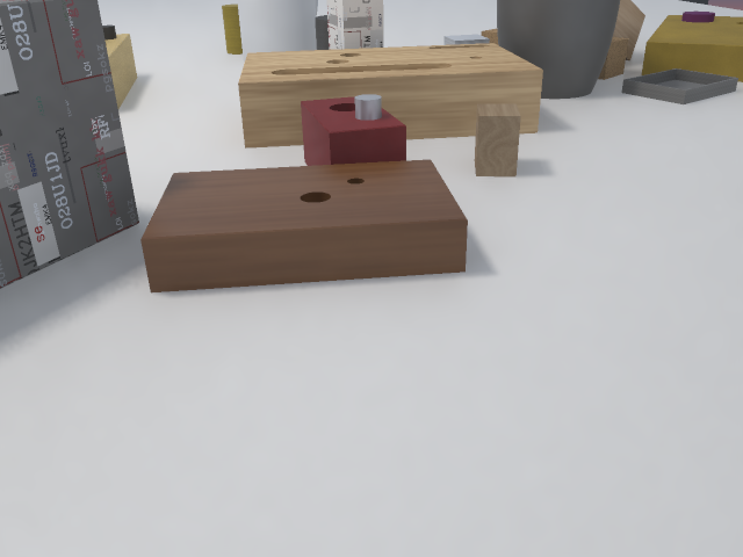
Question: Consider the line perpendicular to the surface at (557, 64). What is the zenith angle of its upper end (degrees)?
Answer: 78

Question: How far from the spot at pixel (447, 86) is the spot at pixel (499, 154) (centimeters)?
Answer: 8.1

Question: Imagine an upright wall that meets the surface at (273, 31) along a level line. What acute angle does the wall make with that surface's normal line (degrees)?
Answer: 90

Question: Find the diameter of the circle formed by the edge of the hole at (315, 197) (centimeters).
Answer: 1.2

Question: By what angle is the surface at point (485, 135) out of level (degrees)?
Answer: 90

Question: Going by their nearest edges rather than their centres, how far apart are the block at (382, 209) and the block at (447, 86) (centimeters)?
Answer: 10.9

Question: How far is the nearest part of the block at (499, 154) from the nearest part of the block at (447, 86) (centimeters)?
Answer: 4.9

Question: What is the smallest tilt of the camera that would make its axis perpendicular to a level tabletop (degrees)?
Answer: 63

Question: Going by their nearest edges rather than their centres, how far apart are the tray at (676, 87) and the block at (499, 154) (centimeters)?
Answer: 18.9

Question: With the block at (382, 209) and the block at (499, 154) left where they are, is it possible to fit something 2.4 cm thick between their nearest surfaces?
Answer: yes

